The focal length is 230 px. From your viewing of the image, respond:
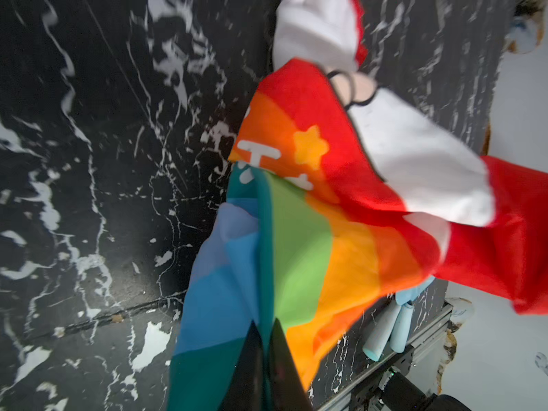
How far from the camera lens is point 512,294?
0.578 ft

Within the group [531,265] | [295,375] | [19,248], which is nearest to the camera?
[295,375]

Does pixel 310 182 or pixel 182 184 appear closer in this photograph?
pixel 310 182

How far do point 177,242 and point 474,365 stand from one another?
31.95 inches

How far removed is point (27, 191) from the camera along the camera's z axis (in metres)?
0.13

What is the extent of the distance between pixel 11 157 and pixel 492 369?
90.8cm

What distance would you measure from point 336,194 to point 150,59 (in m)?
0.15

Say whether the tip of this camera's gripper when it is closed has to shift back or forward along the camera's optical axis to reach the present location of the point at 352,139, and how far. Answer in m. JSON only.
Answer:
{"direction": "forward", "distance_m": 0.056}

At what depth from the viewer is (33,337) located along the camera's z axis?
14.7 cm

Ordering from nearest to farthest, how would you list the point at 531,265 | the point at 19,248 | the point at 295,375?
the point at 295,375
the point at 19,248
the point at 531,265

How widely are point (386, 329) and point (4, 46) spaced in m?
0.49

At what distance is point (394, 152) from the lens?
168 millimetres

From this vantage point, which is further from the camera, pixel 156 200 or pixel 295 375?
pixel 156 200

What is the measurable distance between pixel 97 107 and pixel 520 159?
72.4cm

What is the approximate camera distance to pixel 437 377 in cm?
68.3

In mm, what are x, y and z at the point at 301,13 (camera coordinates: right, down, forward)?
(21, -136, 172)

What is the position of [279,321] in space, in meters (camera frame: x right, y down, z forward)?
(0.002, 0.041, 0.087)

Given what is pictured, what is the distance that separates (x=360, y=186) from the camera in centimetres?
15.8

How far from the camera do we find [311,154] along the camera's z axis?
144 mm

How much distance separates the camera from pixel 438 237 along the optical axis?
170mm

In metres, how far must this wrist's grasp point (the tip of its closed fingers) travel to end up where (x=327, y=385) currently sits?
0.36

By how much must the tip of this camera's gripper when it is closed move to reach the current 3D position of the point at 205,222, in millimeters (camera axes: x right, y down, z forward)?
(-56, -35, 98)

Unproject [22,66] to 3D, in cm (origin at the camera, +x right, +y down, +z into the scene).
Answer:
(-13.4, -7.0, 11.7)

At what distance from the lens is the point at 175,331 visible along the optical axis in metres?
0.20

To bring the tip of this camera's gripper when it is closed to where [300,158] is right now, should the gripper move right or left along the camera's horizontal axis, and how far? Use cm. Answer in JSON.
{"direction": "right", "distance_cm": 1.9}

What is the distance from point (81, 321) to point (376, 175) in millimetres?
230

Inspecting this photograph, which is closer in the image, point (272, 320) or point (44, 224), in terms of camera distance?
point (272, 320)
